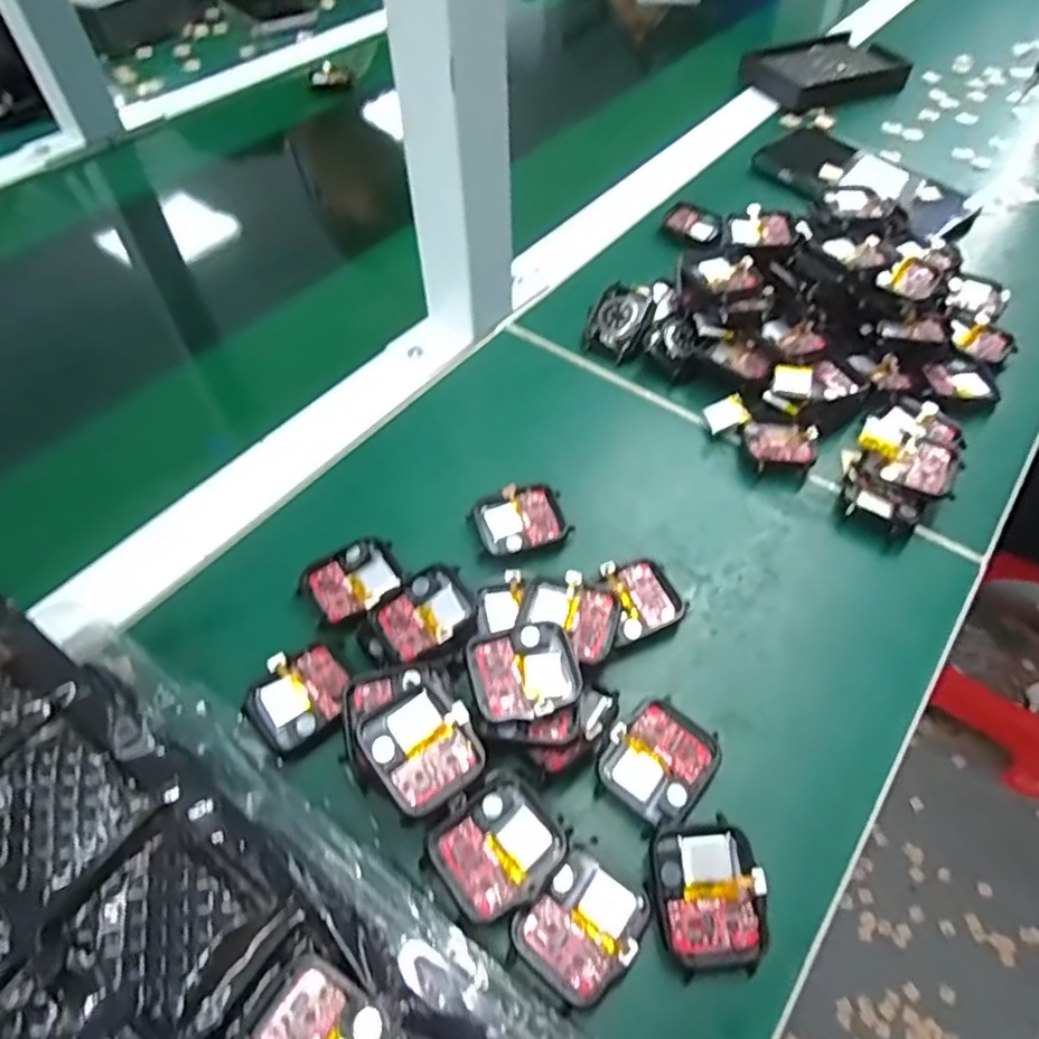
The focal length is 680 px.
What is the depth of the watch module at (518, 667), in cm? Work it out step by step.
Endpoints: (472, 691), (578, 661)
Real size ≈ 4.4 cm
Size in the image = √((578 - 472)² + (691 - 661)²) = 110 px
Distance = focal length × real size / size in the image = 680 × 4.4 / 110 = 27.2 cm
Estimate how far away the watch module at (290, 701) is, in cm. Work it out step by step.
Endpoints: (256, 729), (341, 662)
Real size ≈ 4.5 cm
Size in the image = √((341 - 256)² + (729 - 662)²) = 108 px
Distance = focal length × real size / size in the image = 680 × 4.5 / 108 = 28.3 cm
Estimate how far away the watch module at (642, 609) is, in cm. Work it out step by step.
Endpoints: (609, 561), (630, 646)
Real size ≈ 4.0 cm
Size in the image = √((630 - 609)² + (646 - 561)²) = 88 px
Distance = focal length × real size / size in the image = 680 × 4.0 / 88 = 30.9 cm
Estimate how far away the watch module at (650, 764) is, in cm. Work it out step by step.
Endpoints: (611, 728), (701, 796)
Real size ≈ 4.5 cm
Size in the image = √((701 - 611)² + (796 - 728)²) = 113 px
Distance = focal length × real size / size in the image = 680 × 4.5 / 113 = 27.1 cm
